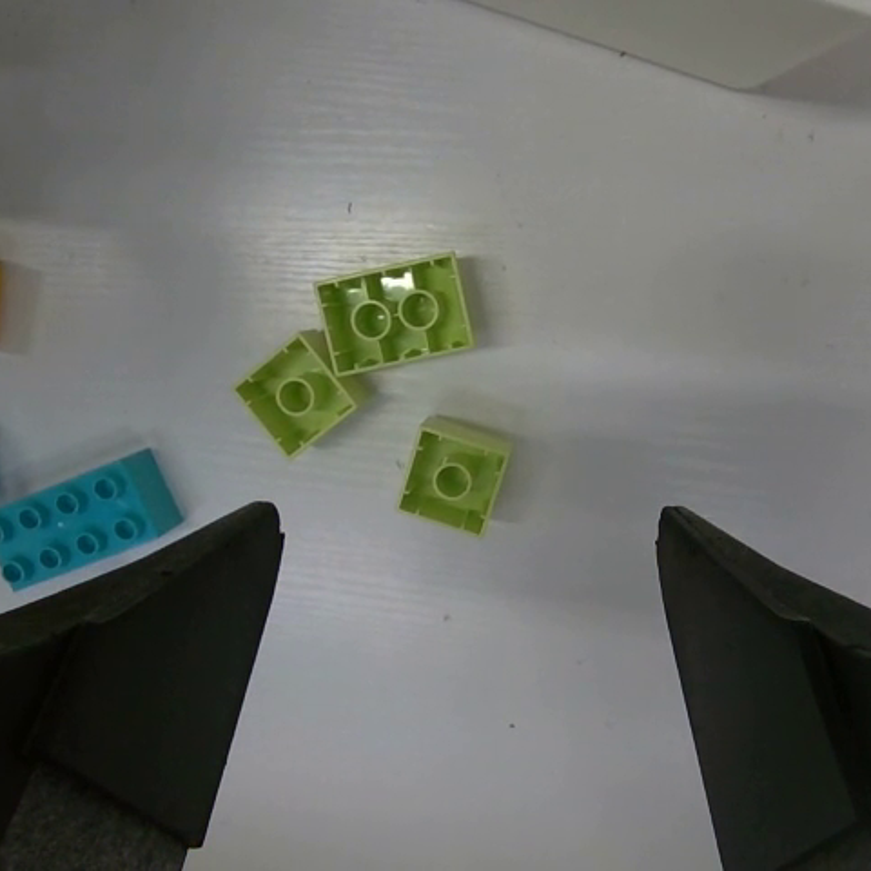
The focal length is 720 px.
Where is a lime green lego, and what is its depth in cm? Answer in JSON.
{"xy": [391, 316], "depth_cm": 23.2}
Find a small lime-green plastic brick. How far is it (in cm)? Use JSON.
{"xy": [459, 461], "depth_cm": 24.1}
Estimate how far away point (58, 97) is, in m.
0.24
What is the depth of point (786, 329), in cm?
24.4
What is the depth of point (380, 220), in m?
0.25
